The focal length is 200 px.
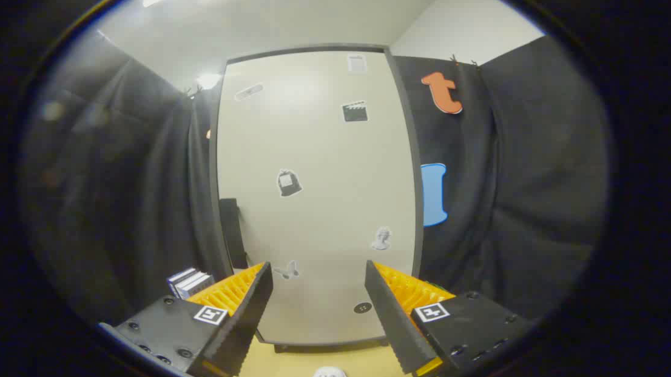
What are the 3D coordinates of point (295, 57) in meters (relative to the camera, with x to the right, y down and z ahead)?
(-0.083, -0.328, 0.338)

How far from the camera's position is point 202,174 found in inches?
33.68

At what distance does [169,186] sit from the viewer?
0.72 m

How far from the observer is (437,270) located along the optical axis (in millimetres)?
923

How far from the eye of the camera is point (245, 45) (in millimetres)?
1354

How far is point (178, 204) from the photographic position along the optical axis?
76.4cm

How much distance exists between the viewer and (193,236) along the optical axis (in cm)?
83.2

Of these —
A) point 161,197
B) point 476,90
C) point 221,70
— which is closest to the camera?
point 221,70

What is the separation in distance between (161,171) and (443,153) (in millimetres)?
1388

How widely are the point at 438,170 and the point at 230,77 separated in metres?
0.91

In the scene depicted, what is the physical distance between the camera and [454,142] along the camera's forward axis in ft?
2.88

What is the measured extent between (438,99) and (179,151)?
1.41 m

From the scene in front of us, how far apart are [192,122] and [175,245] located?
31.16 inches

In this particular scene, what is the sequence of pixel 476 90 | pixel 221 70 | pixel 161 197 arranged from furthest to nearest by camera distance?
1. pixel 476 90
2. pixel 161 197
3. pixel 221 70

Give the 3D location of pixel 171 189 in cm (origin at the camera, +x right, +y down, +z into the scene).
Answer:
(-79.8, 0.9, 73.3)

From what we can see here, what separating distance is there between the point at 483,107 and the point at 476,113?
0.287 ft

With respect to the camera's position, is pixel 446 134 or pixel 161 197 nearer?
pixel 161 197

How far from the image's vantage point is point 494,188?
2.701ft

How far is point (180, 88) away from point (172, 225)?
0.89 m

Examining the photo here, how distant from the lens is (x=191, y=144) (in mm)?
865

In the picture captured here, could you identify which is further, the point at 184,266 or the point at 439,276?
the point at 439,276

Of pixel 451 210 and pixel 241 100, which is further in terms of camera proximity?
pixel 451 210

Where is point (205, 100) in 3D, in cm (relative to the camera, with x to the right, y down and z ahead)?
(-76.9, -60.2, 88.9)
